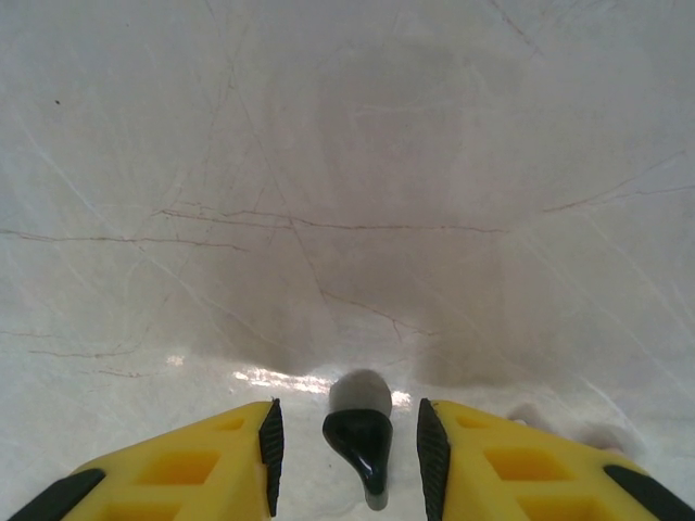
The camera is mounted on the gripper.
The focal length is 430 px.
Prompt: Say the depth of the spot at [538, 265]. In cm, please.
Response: 9.0

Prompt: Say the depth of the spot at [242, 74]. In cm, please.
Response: 8.3

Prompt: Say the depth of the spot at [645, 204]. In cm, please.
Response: 8.4

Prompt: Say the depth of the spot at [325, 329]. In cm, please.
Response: 10.0

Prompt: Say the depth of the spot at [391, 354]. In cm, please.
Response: 10.1

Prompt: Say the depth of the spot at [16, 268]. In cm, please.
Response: 10.3

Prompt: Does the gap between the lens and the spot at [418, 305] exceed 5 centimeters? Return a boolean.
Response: true

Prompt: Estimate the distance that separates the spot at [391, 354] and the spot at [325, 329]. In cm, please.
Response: 1.7

